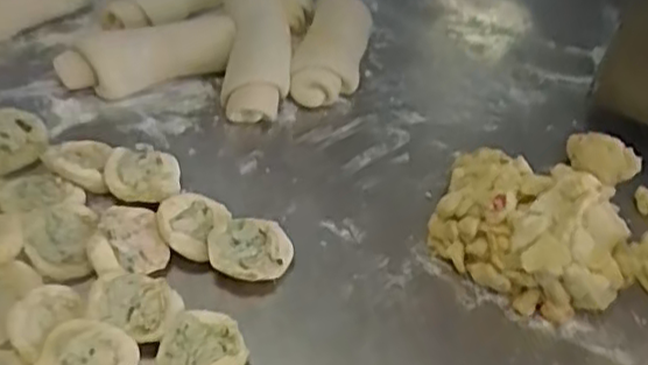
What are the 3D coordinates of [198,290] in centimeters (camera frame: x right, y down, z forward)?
(-8.9, 7.7, 51.8)

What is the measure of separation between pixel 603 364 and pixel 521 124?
0.239 meters

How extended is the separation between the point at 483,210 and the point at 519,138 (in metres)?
0.155

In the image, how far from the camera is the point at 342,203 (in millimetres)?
571

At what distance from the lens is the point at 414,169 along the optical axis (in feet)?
1.990

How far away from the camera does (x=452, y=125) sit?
0.651 metres

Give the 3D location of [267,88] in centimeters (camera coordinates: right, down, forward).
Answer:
(-4.8, -8.0, 61.9)

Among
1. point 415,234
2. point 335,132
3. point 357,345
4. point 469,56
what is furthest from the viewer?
point 469,56

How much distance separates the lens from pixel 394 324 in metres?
0.505

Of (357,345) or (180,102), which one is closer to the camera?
(357,345)

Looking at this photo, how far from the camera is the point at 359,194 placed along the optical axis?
0.579 meters

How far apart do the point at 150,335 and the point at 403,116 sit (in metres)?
0.300

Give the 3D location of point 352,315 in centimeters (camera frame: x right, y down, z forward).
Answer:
(2.0, 9.1, 50.4)

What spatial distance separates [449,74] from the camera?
2.282 ft

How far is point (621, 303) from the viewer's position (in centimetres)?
53.5

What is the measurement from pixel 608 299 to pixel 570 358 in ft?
0.163

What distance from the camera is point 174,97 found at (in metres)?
0.642

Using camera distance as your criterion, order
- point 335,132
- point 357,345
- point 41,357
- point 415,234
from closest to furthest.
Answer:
point 41,357, point 357,345, point 415,234, point 335,132

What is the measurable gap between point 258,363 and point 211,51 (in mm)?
285

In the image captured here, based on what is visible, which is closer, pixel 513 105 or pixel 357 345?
pixel 357 345

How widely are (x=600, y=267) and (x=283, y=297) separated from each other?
21.9 centimetres

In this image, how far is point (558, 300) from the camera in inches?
19.80
